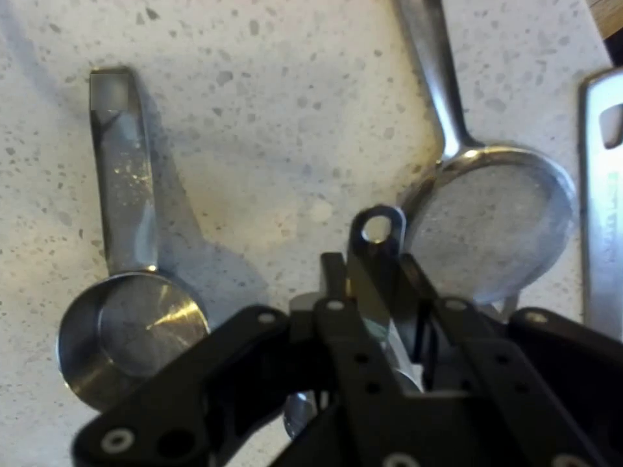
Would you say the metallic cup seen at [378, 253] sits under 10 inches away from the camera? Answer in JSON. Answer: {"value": true}
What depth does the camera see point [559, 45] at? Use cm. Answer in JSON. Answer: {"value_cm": 17.0}
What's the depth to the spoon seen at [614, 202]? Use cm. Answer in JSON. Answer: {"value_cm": 20.0}
